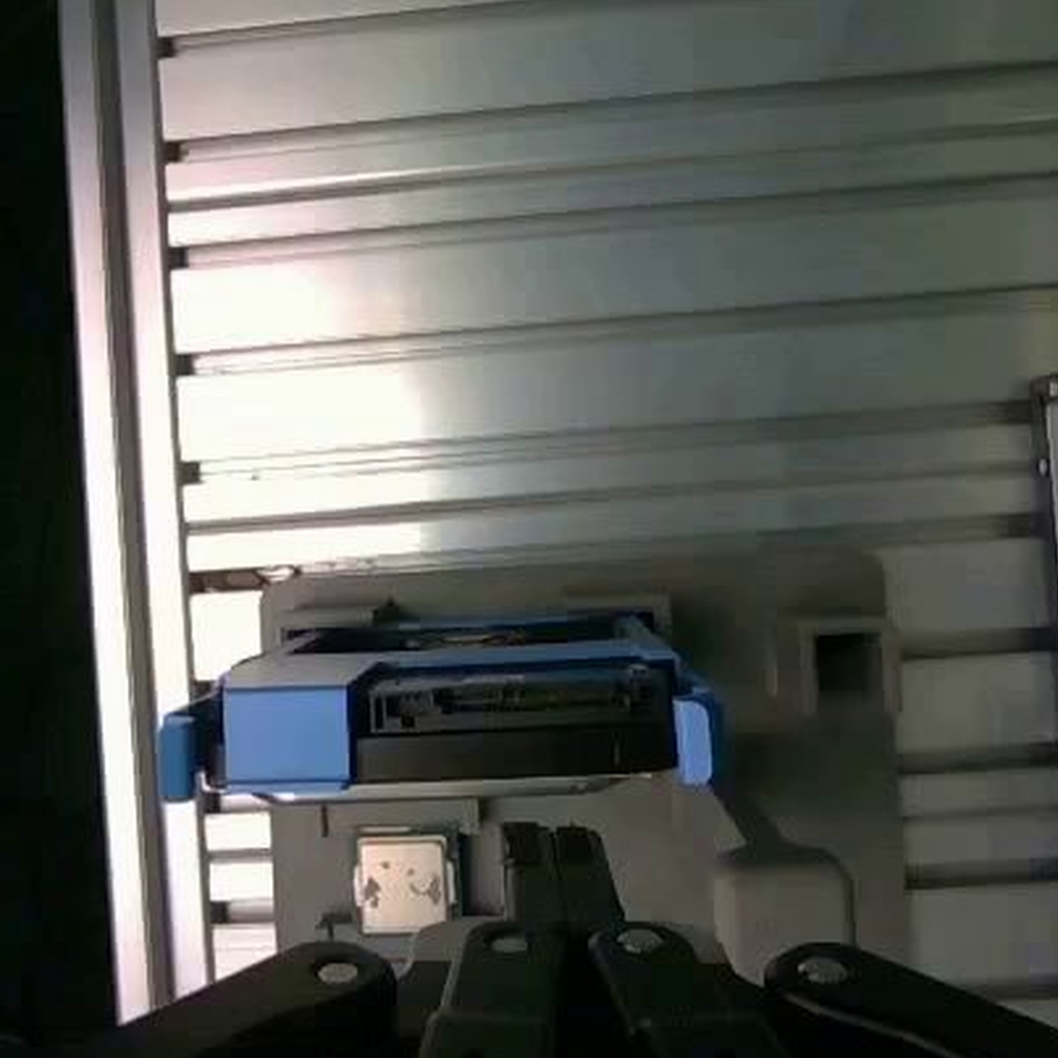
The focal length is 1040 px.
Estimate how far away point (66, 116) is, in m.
0.385
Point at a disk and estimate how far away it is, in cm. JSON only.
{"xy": [434, 725], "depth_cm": 21.5}
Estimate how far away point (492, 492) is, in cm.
37.2
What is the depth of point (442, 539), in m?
0.372
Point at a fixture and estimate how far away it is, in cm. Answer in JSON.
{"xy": [799, 878], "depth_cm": 22.0}
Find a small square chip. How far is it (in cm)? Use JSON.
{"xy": [400, 883], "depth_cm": 34.9}
